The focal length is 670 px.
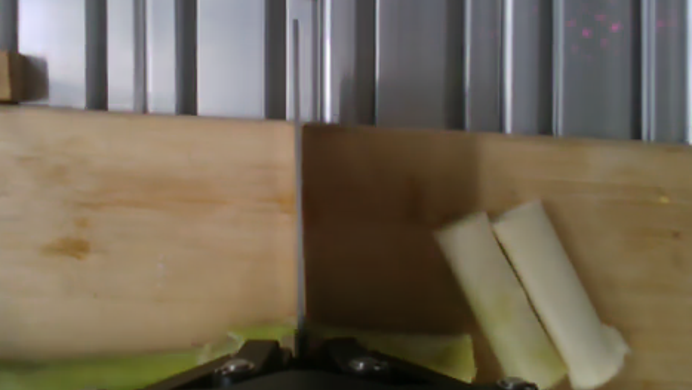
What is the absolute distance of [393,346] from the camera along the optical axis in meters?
0.28

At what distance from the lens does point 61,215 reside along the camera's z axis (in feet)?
0.91

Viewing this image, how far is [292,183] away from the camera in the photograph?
10.86 inches

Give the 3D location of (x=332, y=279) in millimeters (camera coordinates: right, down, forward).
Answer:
(-6, 35, 279)

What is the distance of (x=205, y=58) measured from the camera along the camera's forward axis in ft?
0.95

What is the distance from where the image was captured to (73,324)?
280 mm

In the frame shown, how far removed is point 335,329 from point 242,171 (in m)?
0.08

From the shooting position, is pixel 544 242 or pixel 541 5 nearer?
pixel 544 242

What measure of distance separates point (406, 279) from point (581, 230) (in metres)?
0.07

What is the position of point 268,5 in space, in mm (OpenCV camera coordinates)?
(-34, -83, 288)

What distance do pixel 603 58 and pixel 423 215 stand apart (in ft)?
0.34

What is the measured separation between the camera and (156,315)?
280mm

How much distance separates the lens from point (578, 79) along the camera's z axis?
0.954ft

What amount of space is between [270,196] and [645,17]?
0.18 metres

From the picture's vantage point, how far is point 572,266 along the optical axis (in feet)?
0.91

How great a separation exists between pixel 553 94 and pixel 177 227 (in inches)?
6.69

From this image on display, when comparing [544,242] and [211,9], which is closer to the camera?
[544,242]

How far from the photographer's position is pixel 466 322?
28.0 cm

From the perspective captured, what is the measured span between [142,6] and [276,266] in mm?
128

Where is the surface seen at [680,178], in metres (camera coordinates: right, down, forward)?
(0.134, -0.007, 0.277)
